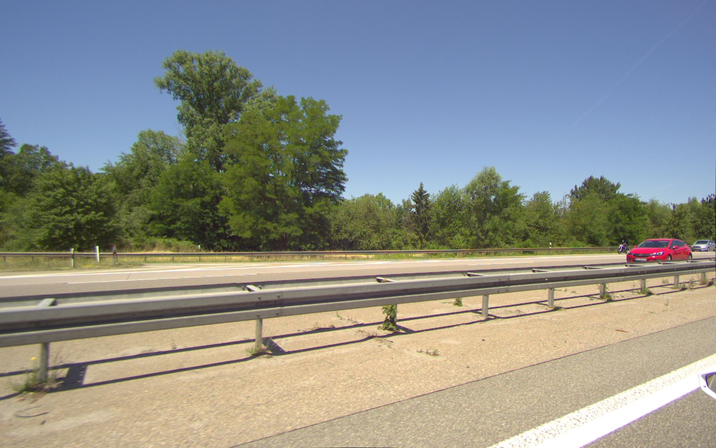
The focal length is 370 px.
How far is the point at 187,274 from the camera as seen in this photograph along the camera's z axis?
13453mm

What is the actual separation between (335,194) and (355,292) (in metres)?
39.0

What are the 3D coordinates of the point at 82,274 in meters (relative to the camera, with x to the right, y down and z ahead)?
(-10.39, 1.71, 13.71)

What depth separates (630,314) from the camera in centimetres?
674

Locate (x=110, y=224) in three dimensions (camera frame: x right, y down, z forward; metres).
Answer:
(-23.34, -0.20, 34.26)

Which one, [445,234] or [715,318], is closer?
[715,318]

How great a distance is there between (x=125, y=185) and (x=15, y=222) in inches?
734

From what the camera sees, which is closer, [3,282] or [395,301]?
[395,301]

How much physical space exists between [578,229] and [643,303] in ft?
179

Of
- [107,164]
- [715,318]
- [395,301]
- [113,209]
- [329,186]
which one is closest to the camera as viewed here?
[395,301]

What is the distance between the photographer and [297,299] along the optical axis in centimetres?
443

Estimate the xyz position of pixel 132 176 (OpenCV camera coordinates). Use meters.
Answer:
(-34.04, -7.25, 54.78)

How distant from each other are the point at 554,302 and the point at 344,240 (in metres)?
67.3

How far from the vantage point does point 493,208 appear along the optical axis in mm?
44211

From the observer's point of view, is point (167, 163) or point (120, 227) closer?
point (120, 227)

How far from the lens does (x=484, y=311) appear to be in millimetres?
6578

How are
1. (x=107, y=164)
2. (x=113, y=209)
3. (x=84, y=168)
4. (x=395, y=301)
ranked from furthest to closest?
(x=107, y=164)
(x=113, y=209)
(x=84, y=168)
(x=395, y=301)

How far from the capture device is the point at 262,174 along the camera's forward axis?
39.7 metres

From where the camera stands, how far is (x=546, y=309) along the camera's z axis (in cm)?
700

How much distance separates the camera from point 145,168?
5691 cm

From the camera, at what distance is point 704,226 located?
71751mm

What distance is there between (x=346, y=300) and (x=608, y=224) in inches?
2703

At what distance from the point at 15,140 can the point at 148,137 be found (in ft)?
80.9
